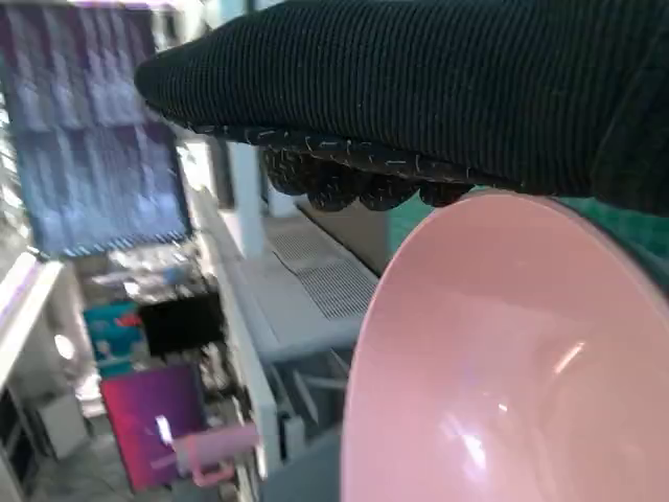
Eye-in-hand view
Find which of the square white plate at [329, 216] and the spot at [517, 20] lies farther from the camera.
No square white plate in view.
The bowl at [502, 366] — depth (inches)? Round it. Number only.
7
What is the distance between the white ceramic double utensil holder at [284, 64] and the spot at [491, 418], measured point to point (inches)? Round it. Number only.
White ceramic double utensil holder not found.
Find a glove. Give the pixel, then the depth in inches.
[418, 94], 2 inches
